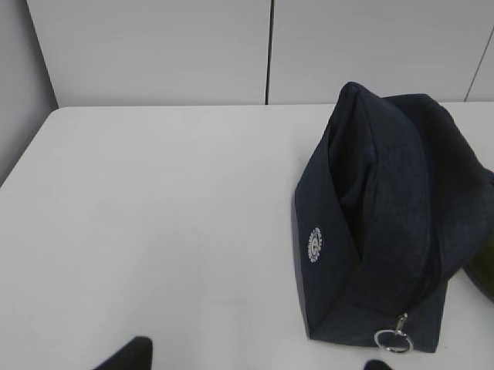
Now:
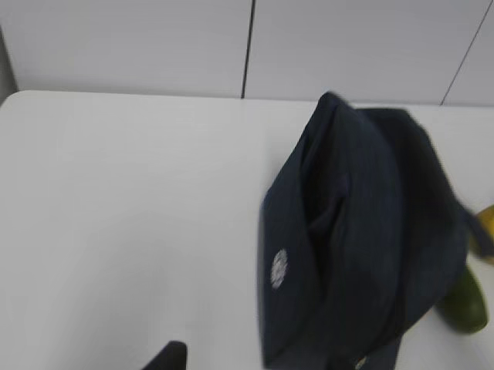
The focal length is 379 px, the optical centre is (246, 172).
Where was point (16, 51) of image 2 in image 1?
[57, 70]
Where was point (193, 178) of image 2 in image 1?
[223, 175]
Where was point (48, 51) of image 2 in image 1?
[85, 69]
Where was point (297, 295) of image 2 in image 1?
[333, 265]
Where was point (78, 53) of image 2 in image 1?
[113, 69]
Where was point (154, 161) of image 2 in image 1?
[186, 162]
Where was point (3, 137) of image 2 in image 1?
[47, 148]
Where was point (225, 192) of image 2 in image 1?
[255, 186]
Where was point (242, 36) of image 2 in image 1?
[263, 44]
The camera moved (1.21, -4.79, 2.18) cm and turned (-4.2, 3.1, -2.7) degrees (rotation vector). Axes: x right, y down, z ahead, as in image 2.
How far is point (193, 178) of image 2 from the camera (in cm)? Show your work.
Match in image 1: (223, 175)
Lens distortion: small
With the camera's turn undone = (223, 175) rotated by (4.2, -3.1, 2.7) degrees = (203, 146)
Shift in y = 146 − 178 = -32 px
Pixels from centre = 146 − 172 = -26 px
Depth = (focal length × move down − pixels from centre × move ahead) / shift = (379 × (-4.79) − (-26) × 2.18) / (-32) = (-1815.41 − (-56.68)) / (-32) = -1758.73 / (-32) = 55.0 cm
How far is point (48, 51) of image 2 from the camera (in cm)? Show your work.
Match in image 1: (85, 69)
Lens distortion: small
With the camera's turn undone = (85, 69) rotated by (4.2, -3.1, 2.7) degrees = (62, 27)
Shift in y = 27 − 51 = -24 px
Pixels from centre = 27 − 172 = -145 px
Depth = (focal length × move down − pixels from centre × move ahead) / shift = (379 × (-4.79) − (-145) × 2.18) / (-24) = (-1815.41 − (-316.1)) / (-24) = -1499.31 / (-24) = 62.5 cm
